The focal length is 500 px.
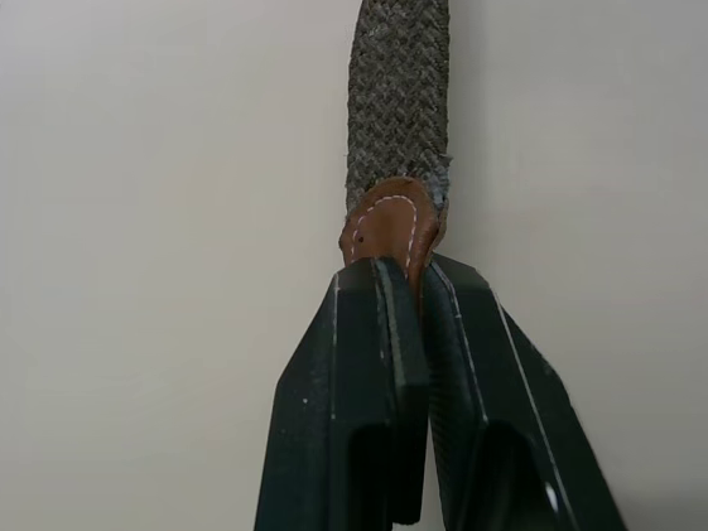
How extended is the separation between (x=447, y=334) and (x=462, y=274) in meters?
0.01

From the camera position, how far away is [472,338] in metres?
0.07

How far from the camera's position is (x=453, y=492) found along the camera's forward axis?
0.213ft

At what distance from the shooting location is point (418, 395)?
60 mm

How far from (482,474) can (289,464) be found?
24 mm

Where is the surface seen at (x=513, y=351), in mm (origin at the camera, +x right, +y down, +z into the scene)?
(21, 11, 65)

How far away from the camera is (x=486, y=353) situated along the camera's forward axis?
6.4 cm

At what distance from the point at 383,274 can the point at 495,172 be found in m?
0.07

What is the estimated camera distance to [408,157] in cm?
11.3

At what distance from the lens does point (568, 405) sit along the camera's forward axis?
6.0 cm

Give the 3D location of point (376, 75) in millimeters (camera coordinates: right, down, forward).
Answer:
(6, -49, 127)

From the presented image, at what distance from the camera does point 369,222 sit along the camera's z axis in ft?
0.34

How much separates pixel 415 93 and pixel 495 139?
28 mm

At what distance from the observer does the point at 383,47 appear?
5.03 inches

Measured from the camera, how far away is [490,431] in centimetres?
5.8

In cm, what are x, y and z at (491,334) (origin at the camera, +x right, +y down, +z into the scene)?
(1.9, 0.9, 6.7)
